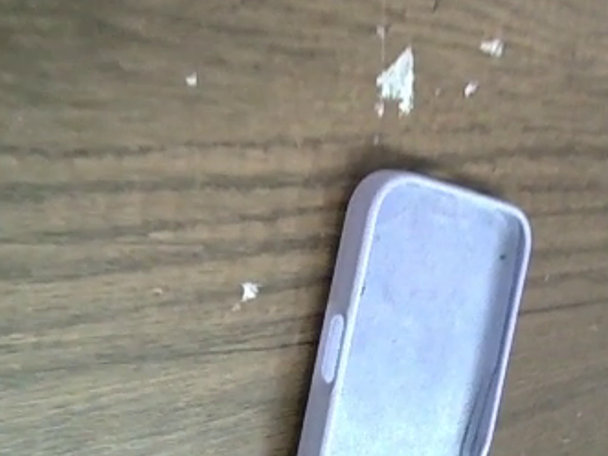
[request] So how far is point (19, 190) from point (399, 350)? (in metres)
[reply] Best guess: 0.121 metres.
[request] Could you estimate how far point (553, 273) is from the camera? (in metres)
[reply] It's roughly 0.270 metres from the lens.
[request] How far are point (553, 273) and point (342, 405) from each other? (in metres)
[reply] Just about 0.107 metres.
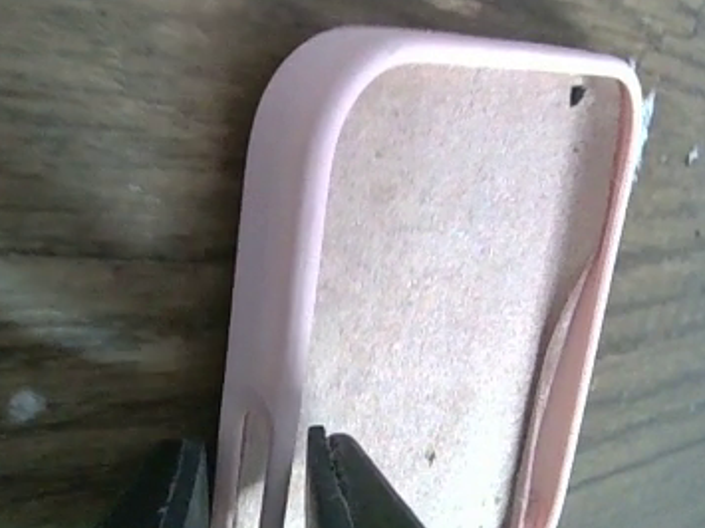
[request] So how far is point (459, 421) from point (600, 6)? (in metres)
[reply] Best guess: 0.073 metres.
[request] Could you estimate how far point (600, 6) is from the camera? (in metres)
[reply] It's roughly 0.133 metres from the lens.
[request] How far are point (130, 348) and point (465, 380) from each other? (in metres)
[reply] Just about 0.064 metres.
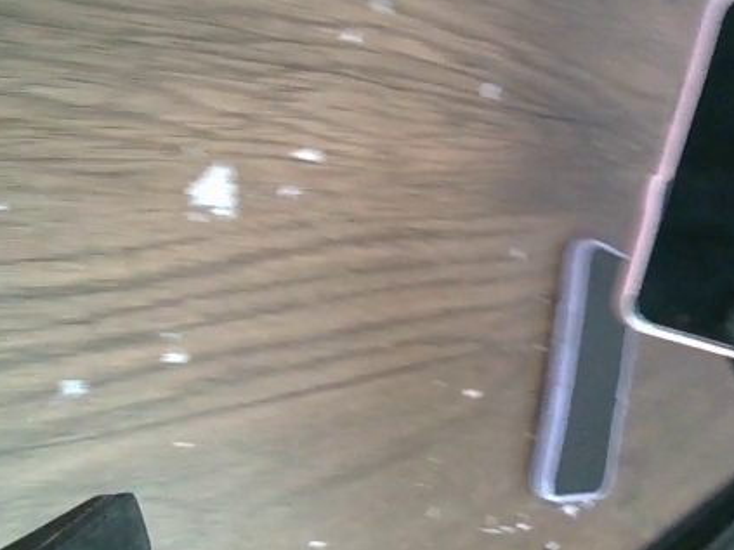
[request] So how far is point (587, 505) from point (45, 248)? (in metres)
[reply] Best guess: 0.352 metres.
[request] Could you estimate how far point (587, 505) is from the camera? (in metres)
[reply] It's roughly 0.421 metres from the lens.
[request] How far are point (582, 242) and point (323, 153) from each other? (in metres)
[reply] Just about 0.184 metres.
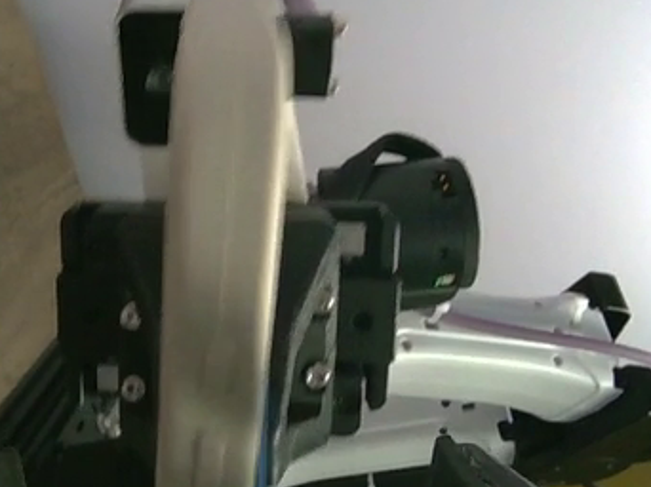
[request] So how far is point (366, 305) from point (73, 172)? (in metres)
[reply] Best guess: 0.577 metres.
[request] Could you estimate how far point (370, 432) is from the camera? (in metres)
[reply] It's roughly 0.508 metres from the lens.
[request] How far are point (204, 242) and point (197, 40) from each other? (in metres)
[reply] Just about 0.023 metres.
